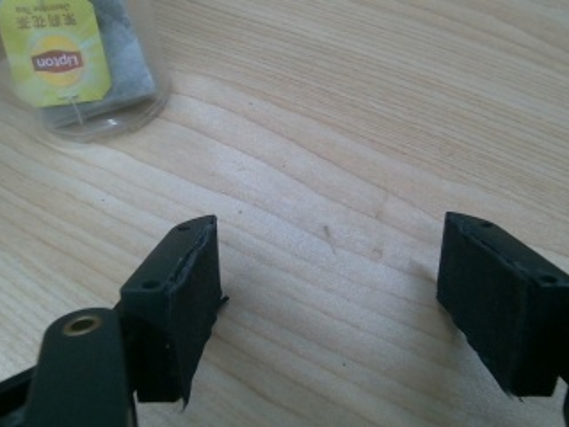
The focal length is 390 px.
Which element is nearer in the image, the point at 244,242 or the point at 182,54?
the point at 244,242

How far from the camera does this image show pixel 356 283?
0.107 m

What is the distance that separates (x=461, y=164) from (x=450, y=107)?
27 millimetres

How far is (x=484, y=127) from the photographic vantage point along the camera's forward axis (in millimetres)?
135

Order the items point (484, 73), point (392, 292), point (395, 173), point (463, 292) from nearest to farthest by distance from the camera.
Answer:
point (463, 292)
point (392, 292)
point (395, 173)
point (484, 73)

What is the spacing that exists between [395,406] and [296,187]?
2.66 inches

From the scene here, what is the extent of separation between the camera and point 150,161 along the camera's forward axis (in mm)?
131

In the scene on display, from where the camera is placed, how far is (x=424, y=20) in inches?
6.60

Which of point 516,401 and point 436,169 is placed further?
point 436,169

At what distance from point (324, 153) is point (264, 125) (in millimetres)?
25

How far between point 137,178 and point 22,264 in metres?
0.041

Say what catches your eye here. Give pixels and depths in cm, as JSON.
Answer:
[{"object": "yellow-tagged tea bag", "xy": [59, 57], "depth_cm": 12.5}]

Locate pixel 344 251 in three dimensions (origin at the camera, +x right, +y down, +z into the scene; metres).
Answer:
(0.017, 0.011, 0.112)

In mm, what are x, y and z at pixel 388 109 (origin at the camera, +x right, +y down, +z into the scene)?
(38, -38, 141)

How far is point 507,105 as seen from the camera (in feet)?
0.460

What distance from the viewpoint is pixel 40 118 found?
132 mm

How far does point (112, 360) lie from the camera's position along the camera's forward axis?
5.4 centimetres

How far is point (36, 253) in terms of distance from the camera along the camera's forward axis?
0.378ft
